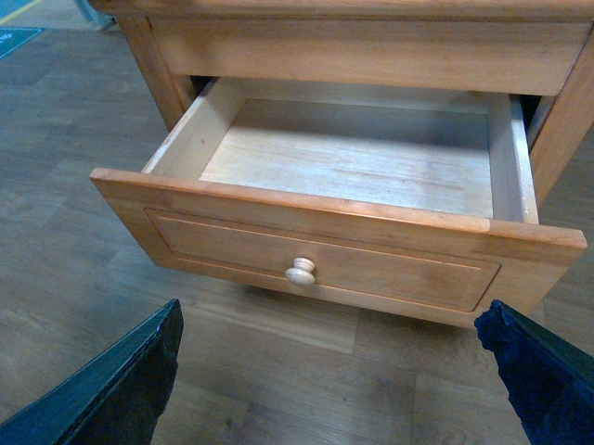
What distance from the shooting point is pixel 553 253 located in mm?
232

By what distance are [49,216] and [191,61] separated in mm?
716

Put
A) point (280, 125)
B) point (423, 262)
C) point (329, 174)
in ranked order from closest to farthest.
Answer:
point (423, 262)
point (329, 174)
point (280, 125)

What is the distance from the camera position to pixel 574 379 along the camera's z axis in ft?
0.228

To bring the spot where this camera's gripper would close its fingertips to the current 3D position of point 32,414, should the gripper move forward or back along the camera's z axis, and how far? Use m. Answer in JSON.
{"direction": "back", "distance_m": 0.038}

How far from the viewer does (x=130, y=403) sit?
75 millimetres

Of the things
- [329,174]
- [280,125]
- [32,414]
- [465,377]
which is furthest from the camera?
[465,377]

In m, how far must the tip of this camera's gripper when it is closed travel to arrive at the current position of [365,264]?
0.206

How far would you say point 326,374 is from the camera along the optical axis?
1.923 ft

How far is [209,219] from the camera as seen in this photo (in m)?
0.312

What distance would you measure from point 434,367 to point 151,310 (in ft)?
1.666

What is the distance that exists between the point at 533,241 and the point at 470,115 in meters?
0.292

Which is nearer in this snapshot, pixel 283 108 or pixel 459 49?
pixel 459 49

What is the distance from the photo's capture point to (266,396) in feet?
1.890

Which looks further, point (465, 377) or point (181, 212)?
point (465, 377)

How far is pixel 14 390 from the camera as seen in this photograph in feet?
2.076

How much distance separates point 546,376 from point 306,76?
339 mm

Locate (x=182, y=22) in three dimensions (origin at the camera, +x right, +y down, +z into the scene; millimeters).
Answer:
(-110, -196, 351)

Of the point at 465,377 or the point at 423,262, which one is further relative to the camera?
the point at 465,377

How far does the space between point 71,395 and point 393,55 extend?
337 millimetres

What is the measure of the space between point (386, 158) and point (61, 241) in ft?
2.491

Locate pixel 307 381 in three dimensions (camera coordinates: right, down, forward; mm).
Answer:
(16, 244, 583)

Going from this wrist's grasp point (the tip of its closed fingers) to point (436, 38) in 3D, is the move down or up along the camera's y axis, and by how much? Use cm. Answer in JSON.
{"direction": "up", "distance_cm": 17.7}

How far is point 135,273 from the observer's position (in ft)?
2.465

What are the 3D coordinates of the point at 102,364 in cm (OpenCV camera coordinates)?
(-3.9, 2.8, 7.4)

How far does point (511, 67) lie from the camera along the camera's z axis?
0.991 feet

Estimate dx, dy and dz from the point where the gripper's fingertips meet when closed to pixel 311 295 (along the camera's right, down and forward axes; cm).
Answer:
(0.6, 4.6, 27.0)
